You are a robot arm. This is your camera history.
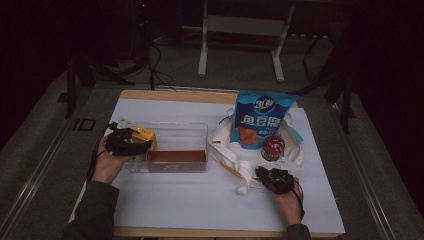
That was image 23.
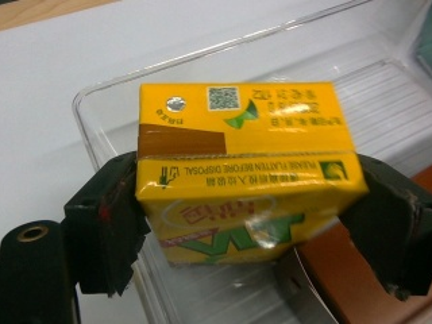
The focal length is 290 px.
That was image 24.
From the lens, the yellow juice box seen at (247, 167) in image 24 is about 3.0 inches away.
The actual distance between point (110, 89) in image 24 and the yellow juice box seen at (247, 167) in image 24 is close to 7.9 inches.
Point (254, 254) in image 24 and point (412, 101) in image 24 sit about 7.8 inches from each other.
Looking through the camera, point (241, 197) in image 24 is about 2.9 inches away.
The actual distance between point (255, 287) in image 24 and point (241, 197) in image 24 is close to 4.6 inches.
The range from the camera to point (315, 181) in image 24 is 3.0 inches.
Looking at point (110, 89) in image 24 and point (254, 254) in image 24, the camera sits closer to point (254, 254) in image 24.
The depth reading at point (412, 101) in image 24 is 9.4 inches.
